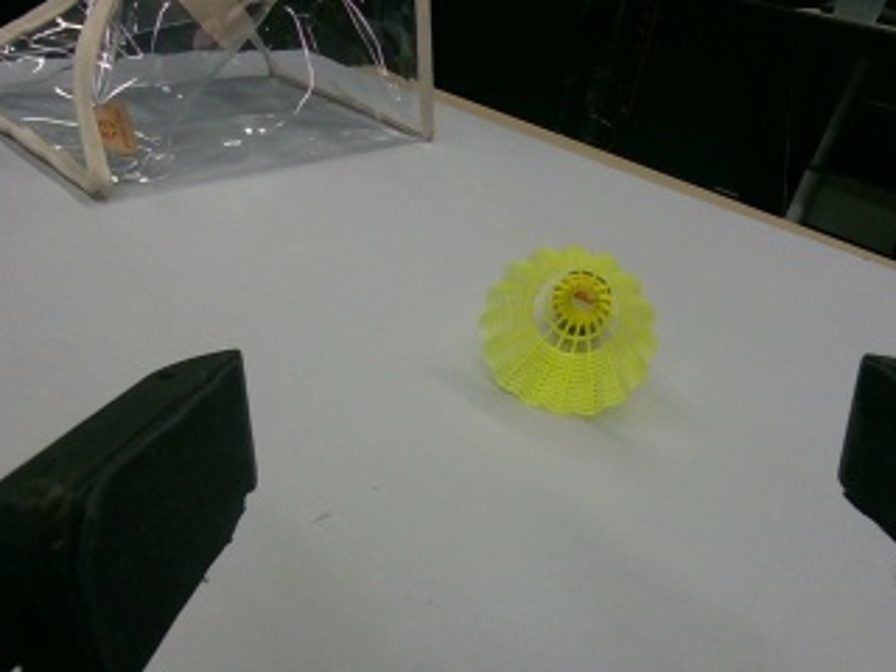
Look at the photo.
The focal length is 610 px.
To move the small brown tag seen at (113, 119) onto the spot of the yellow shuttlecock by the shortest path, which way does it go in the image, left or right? right
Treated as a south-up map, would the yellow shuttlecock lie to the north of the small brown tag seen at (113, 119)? yes
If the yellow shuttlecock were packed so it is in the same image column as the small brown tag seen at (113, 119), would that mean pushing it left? yes
